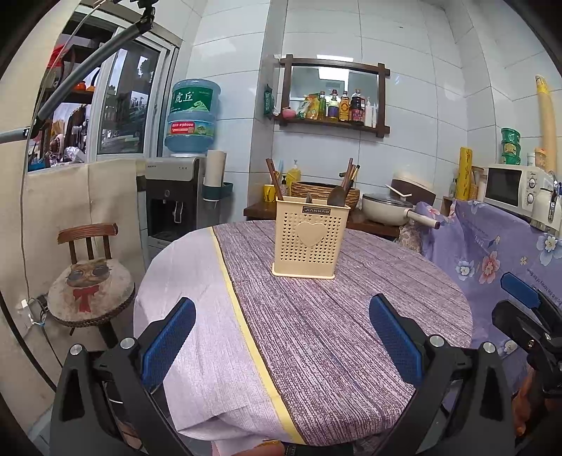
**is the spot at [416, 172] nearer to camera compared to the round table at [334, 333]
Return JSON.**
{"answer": false}

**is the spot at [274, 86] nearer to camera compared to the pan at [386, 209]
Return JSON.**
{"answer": false}

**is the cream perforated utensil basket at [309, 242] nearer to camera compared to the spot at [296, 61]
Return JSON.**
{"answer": true}

